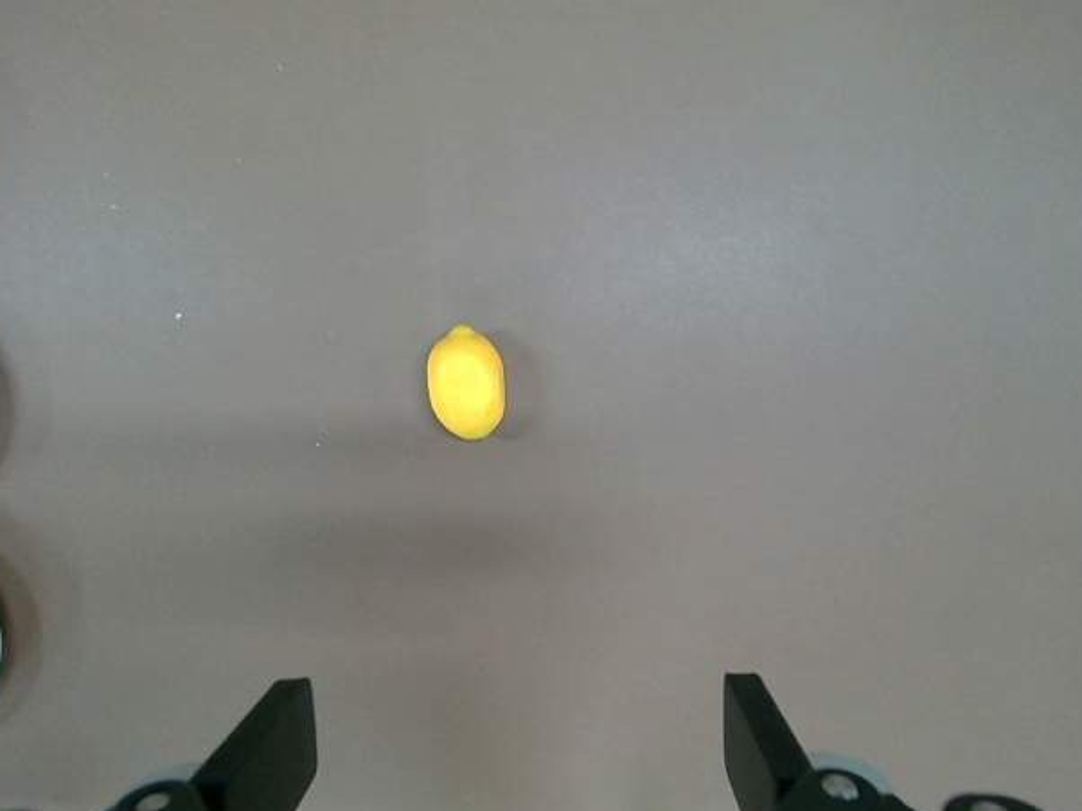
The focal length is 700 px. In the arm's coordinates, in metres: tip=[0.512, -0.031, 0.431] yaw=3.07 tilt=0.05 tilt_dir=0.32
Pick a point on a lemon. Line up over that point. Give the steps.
Lemon: pixel (466, 369)
Going straight down, the gripper lands at: (571, 435)
Error right in the picture ~ -0.078 m
Error up in the picture ~ 0.059 m
Picture right, in the arm's axes = (cos(yaw), sin(yaw)) = (cos(3.07), sin(3.07)) = (-0.997, 0.072)
Picture up, in the arm's axes = (-sin(yaw), cos(yaw)) = (-0.072, -0.997)
Move = error right * picture right + error up * picture up = -0.078 * (-0.997, 0.072) + 0.059 * (-0.072, -0.997) = (0.074, -0.064) m
New position = tip + move = (0.512, -0.031) + (0.074, -0.064) = (0.586, -0.095) m
Distance to move = sqrt(0.074**2 + (-0.064)**2) = 0.098 m
Lined up already (within 0.02 m)? 0.098 >= 0.02, so no
